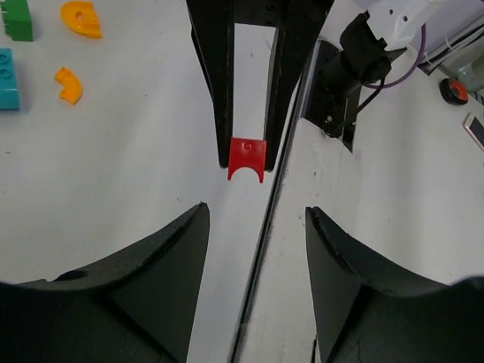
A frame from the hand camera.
What's the forward offset of the small red plastic brick from the fingertips along the tool axis? Answer in centimetres.
=> 2.2
How far off is the cyan lego from whoever took this picture? Answer in centimetres.
=> 31.2
Which direction, left or right, aligns the end effector with the cyan lego?
=> left
Is the small red plastic brick left or right of the gripper, and by how much? Answer in centimetres.
=> 0.4 to the left
